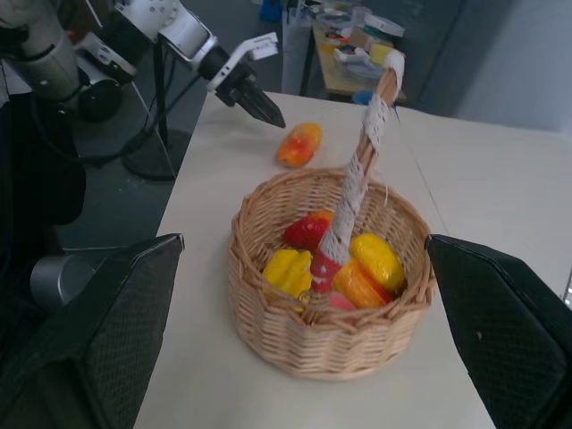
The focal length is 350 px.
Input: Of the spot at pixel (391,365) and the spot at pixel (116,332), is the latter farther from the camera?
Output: no
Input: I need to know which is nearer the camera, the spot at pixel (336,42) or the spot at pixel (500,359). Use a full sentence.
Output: Between the spot at pixel (336,42) and the spot at pixel (500,359), the one more in the foreground is the spot at pixel (500,359).
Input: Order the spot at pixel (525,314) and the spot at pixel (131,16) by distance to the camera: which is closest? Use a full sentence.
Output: Between the spot at pixel (525,314) and the spot at pixel (131,16), the one that comes first in depth is the spot at pixel (525,314).
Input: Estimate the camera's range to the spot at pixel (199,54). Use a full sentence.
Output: The camera sees the spot at pixel (199,54) at a depth of 43.1 cm.
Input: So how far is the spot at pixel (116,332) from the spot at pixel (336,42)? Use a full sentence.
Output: Measured point to point, the spot at pixel (116,332) and the spot at pixel (336,42) are 133.2 cm apart.
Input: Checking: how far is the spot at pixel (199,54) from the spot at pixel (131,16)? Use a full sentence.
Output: The spot at pixel (199,54) and the spot at pixel (131,16) sit about 8.3 cm from each other.
